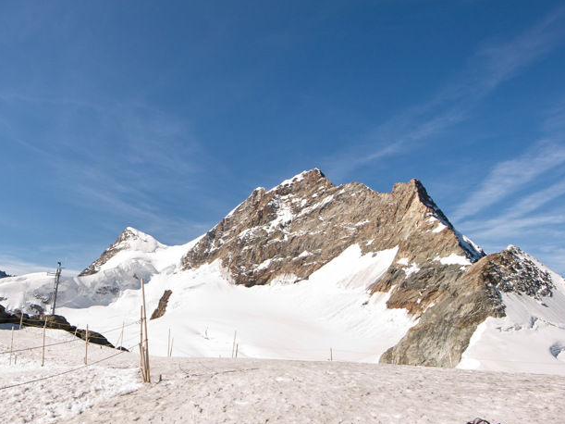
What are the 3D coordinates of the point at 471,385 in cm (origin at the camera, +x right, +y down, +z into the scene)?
(479, 458, 1158)

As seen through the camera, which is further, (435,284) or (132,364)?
(435,284)

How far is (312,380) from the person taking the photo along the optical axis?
38.3ft

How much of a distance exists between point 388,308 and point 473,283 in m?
18.6

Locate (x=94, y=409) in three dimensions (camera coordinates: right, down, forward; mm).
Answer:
(-4663, 4896, 9335)

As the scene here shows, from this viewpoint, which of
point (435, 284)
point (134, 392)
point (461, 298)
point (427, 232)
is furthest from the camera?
point (427, 232)

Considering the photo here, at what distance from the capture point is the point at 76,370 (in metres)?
13.9

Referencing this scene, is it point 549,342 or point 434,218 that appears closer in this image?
point 549,342

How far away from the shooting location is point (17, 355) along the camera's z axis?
64.7ft

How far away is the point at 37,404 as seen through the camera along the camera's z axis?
9527 mm

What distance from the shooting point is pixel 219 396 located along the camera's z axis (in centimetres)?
981

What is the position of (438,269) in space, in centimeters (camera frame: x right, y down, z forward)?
(1848, 721, 5349)

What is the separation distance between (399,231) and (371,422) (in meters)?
66.9

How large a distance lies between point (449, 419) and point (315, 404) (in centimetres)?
258

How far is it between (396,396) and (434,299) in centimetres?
4165

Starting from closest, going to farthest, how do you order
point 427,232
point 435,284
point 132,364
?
1. point 132,364
2. point 435,284
3. point 427,232

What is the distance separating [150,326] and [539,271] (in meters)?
50.7

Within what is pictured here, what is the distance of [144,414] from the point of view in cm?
883

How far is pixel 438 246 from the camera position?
57.9 m

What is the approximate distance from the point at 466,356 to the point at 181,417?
88.0 feet

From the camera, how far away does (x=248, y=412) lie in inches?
338

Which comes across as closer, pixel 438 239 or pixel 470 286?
pixel 470 286

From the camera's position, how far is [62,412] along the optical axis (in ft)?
29.6
